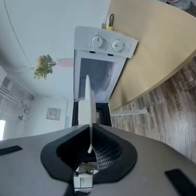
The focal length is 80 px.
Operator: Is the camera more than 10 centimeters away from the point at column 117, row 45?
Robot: Yes.
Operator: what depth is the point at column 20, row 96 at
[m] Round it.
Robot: ~1.99 meters.
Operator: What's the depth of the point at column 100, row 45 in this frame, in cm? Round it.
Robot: ~23 centimeters.
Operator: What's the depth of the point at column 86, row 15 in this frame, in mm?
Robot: ~584 millimeters.
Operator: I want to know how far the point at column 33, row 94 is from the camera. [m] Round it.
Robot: ~2.58 meters.
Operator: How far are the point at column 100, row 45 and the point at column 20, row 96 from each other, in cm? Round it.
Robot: ~322 centimeters.
